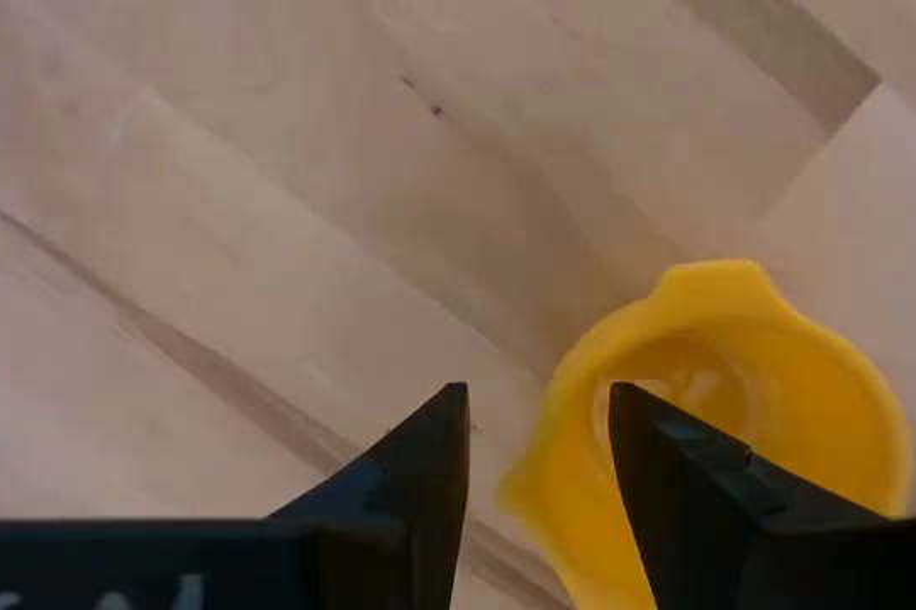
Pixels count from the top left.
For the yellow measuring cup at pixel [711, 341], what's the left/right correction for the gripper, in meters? Looks like 0.04 meters right.
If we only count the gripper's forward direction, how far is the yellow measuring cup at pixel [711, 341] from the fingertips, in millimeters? Around 14 millimeters to go.
